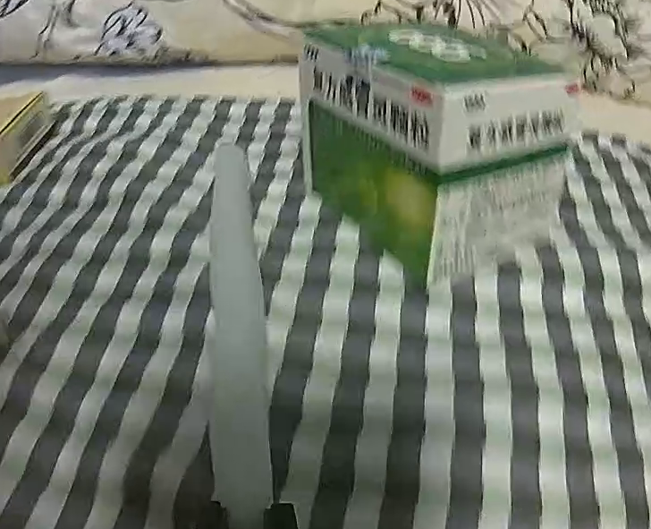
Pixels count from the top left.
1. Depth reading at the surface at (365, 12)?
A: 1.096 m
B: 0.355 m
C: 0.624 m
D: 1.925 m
B
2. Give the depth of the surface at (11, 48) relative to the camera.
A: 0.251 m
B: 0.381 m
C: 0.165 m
B
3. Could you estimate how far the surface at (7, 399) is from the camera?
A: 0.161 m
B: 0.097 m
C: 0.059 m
A
